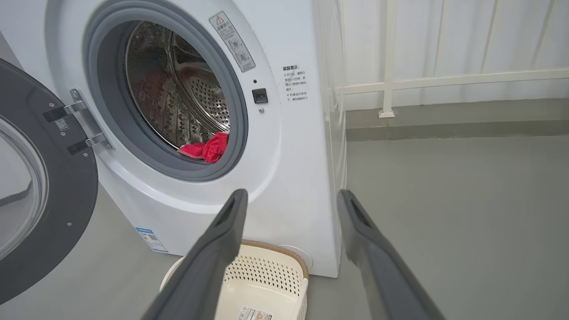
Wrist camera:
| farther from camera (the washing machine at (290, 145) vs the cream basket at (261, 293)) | The cream basket. |
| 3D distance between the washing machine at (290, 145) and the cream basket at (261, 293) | 16.6 in. |
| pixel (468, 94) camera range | 46.9 in. |
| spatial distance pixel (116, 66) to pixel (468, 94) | 59.6 in. |
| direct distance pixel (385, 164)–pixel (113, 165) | 37.9 in. |
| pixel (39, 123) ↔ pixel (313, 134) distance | 20.3 in. |
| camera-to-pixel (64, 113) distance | 17.8 in. |
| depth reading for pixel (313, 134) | 13.9 in. |
